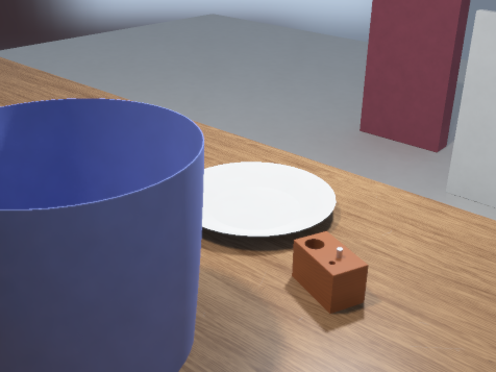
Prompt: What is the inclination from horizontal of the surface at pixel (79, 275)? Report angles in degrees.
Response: 87

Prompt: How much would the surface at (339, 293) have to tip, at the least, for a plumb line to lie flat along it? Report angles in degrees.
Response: 0

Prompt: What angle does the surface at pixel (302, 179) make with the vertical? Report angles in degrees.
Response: 64

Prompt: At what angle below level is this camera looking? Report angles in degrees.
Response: 26

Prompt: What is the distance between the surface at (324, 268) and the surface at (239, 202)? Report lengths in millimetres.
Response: 270

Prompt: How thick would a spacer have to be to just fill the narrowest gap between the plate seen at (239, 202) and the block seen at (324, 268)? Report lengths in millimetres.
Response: 55

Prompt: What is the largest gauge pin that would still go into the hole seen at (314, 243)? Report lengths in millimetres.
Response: 24

